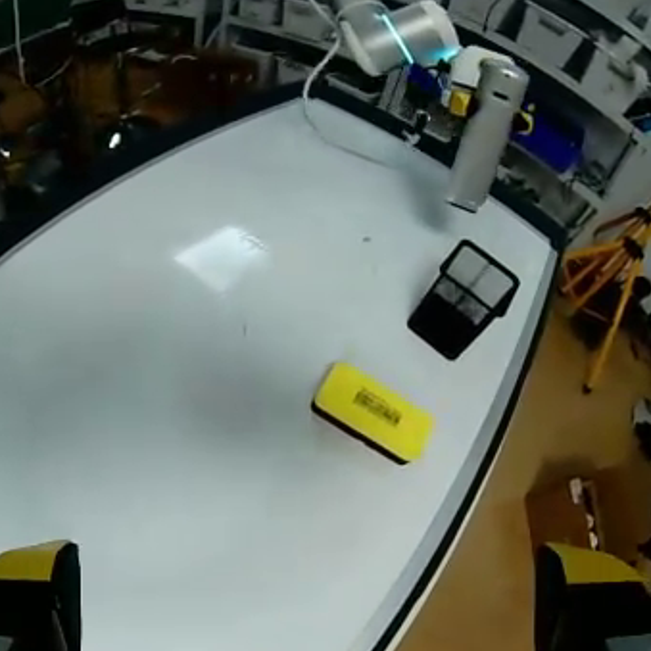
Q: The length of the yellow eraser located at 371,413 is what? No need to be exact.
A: 11 centimetres
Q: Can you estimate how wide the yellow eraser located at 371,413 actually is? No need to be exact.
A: 6 centimetres
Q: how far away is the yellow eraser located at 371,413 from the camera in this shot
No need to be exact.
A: 36 centimetres
